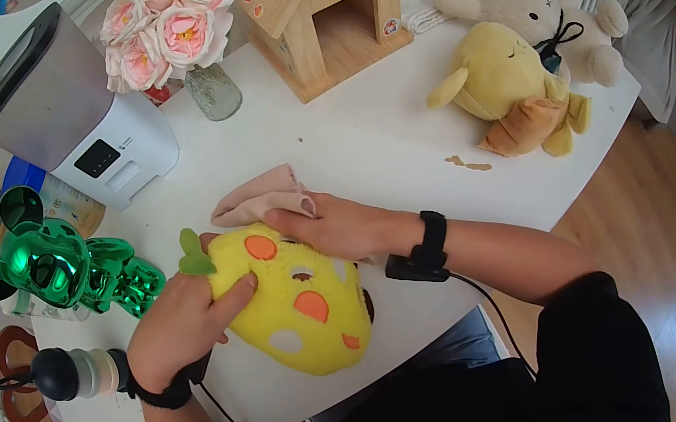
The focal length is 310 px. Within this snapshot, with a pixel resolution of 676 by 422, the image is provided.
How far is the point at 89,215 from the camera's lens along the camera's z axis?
42.5 centimetres

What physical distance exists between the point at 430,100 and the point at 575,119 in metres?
0.232

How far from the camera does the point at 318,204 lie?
0.307 m

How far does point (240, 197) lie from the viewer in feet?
1.046

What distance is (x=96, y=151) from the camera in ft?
1.108

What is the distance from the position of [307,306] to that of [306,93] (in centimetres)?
33.3

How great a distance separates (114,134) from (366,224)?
35.6cm

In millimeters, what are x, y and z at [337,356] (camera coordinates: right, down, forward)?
(2, 137, 273)

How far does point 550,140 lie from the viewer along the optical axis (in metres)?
0.385

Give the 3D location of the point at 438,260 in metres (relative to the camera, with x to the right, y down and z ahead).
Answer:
(0.097, 0.048, 0.289)

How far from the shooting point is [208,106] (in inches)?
17.50

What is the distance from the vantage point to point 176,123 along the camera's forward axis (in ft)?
1.627

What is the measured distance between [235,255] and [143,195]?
0.326 meters

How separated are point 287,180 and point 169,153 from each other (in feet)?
0.918

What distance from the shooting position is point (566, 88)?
1.049 ft

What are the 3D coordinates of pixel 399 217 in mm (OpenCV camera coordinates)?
(59, 6, 297)

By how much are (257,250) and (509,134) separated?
1.052 ft

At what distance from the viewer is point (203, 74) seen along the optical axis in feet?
1.272
